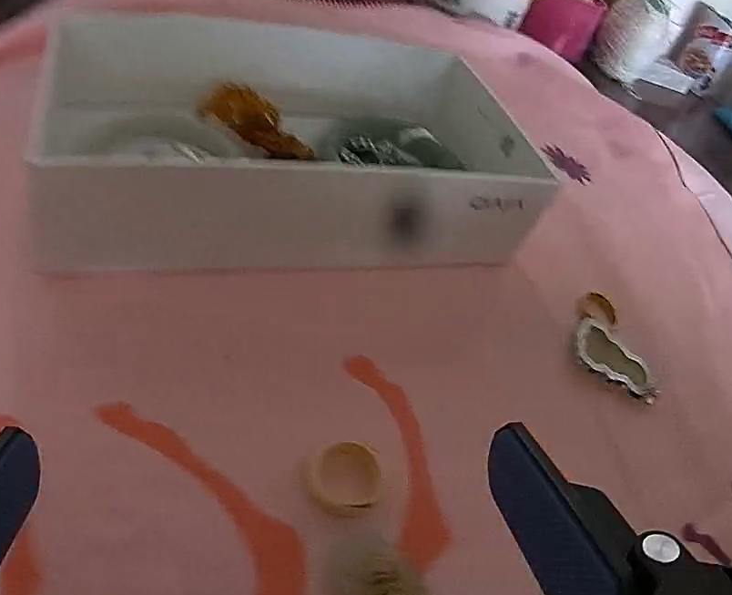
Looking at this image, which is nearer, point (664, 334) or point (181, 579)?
point (181, 579)

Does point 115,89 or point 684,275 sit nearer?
point 115,89

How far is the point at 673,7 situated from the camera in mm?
580

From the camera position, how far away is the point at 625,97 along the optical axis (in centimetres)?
47.8

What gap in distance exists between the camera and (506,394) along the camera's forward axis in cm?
19.2

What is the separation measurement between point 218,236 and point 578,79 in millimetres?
340

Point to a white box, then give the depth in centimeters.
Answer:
(290, 218), 17.1 centimeters

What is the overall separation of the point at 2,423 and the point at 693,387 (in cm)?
27.7

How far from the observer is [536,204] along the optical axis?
0.688 ft

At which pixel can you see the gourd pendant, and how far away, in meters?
(614, 360), 0.220 meters

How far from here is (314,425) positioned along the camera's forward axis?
0.160 meters

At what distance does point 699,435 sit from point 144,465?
0.226m

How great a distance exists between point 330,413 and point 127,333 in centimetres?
6.5

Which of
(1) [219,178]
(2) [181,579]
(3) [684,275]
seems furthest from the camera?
(3) [684,275]

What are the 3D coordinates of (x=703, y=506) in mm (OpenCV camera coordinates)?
(144, 86, 192)

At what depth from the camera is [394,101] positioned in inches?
10.18

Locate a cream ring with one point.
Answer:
(346,474)

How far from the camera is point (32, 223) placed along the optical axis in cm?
13.7

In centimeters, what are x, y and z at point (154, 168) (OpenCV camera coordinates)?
(-5.5, -3.4, 13.8)

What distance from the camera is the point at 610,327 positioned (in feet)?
0.768
